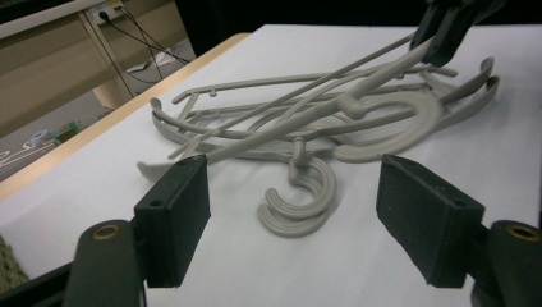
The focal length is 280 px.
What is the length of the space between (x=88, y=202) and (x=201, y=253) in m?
0.167

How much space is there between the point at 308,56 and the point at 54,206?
0.419 meters

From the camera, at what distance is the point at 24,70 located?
1.277 meters

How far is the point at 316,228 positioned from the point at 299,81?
21.7 cm

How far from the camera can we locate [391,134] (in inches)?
11.69

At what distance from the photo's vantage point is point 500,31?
405 millimetres

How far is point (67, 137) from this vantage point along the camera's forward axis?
1.721 meters

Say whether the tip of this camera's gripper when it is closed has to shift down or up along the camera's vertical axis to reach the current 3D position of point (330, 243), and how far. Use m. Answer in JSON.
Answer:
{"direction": "down", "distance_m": 0.064}

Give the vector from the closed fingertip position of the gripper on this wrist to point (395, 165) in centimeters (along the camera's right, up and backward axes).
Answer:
(3.2, 0.3, 2.1)

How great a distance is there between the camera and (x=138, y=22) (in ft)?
5.020

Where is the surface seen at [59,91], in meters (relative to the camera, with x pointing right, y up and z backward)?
(-1.084, 0.319, -1.407)

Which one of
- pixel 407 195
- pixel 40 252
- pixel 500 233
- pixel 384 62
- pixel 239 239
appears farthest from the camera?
pixel 384 62

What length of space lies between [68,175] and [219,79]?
0.263 m

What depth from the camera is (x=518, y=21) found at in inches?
26.98

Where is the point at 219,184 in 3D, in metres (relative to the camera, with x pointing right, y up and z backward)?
(-0.055, -0.033, -0.293)

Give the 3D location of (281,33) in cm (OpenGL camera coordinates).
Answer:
(2.2, 25.2, -58.2)

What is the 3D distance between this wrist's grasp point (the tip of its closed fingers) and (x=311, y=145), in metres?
0.200

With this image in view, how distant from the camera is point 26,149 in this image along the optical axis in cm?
176.4

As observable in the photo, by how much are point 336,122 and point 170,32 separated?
1676 millimetres

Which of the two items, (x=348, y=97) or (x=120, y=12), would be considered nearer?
(x=348, y=97)

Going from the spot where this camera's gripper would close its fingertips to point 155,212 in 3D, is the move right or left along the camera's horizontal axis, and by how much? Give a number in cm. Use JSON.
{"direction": "left", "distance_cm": 3.8}

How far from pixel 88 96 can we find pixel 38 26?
869 mm

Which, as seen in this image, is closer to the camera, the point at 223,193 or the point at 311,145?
the point at 223,193

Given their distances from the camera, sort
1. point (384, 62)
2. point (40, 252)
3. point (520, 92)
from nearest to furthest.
point (40, 252)
point (520, 92)
point (384, 62)

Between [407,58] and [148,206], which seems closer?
[148,206]

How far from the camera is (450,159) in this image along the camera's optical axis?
0.855ft

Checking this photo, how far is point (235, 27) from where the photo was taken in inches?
54.46
